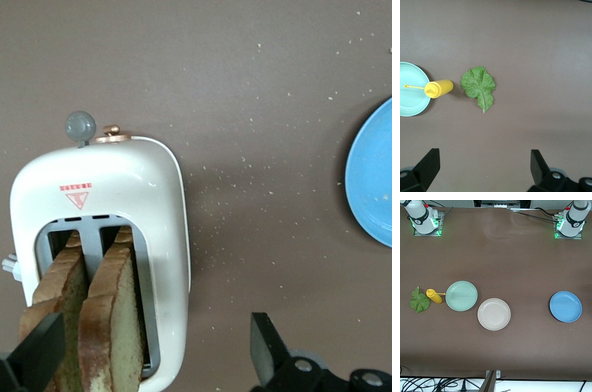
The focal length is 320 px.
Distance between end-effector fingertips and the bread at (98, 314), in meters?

Looks like 0.044 metres.

